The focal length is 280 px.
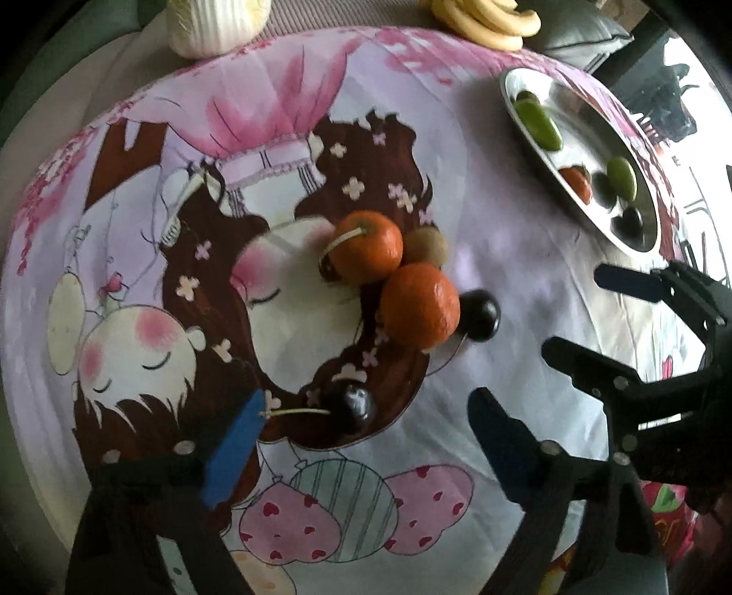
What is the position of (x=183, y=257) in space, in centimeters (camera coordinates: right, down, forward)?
(-10.3, -3.3, 13.4)

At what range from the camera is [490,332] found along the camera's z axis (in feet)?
0.474

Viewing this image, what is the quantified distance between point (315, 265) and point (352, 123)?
0.110 m

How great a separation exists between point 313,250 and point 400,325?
6.5cm

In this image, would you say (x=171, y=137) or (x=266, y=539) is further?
(x=171, y=137)

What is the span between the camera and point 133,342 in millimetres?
120

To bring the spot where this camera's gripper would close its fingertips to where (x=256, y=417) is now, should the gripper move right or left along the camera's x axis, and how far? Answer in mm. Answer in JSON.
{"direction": "left", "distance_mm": 38}

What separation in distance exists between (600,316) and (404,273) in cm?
18.1

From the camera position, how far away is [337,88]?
0.167 meters

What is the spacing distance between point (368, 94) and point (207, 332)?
204 mm

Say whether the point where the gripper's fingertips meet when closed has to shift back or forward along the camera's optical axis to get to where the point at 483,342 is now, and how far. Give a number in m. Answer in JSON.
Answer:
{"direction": "forward", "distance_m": 0.026}

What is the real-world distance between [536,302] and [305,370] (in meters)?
0.153

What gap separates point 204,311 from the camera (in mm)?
135

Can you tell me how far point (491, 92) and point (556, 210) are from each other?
0.136 m

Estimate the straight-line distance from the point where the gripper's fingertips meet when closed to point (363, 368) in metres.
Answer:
0.019

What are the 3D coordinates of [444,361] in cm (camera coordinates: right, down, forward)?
(4.5, 2.6, 15.3)

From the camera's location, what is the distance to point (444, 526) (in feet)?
0.444

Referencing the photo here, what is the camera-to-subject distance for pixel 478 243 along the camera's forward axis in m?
0.164

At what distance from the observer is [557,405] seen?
155mm

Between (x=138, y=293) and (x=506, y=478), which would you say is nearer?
(x=506, y=478)

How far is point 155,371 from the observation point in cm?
12.3

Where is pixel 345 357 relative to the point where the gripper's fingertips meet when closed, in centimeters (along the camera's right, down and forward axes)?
(-1.0, -1.2, 1.7)

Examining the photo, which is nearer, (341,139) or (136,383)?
(136,383)

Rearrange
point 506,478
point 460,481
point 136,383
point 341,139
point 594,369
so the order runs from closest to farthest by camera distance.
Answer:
point 506,478
point 594,369
point 136,383
point 460,481
point 341,139

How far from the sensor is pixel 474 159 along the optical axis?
0.171 m

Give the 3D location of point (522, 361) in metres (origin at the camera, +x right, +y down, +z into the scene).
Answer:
(0.101, 0.030, 0.157)

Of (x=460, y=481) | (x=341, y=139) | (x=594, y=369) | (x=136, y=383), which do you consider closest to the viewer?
(x=594, y=369)
